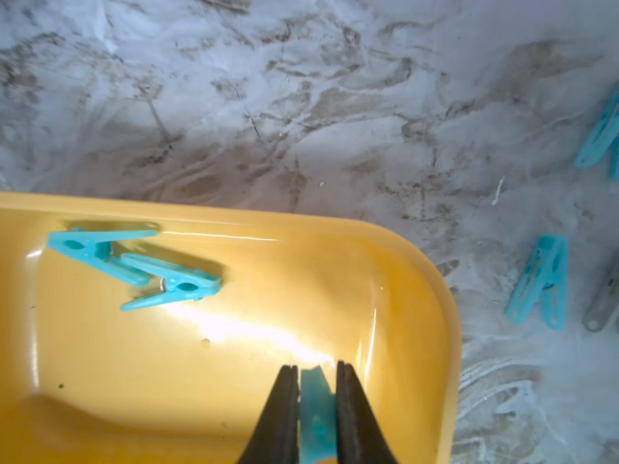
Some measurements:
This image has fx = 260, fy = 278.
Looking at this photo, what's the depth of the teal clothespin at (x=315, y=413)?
About 75 mm

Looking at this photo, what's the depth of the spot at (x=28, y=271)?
About 160 mm

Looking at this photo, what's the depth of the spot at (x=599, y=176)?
About 157 mm

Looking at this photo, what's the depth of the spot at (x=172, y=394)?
About 171 mm

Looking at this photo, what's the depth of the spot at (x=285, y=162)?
About 158 mm

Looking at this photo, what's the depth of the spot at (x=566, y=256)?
About 151 mm

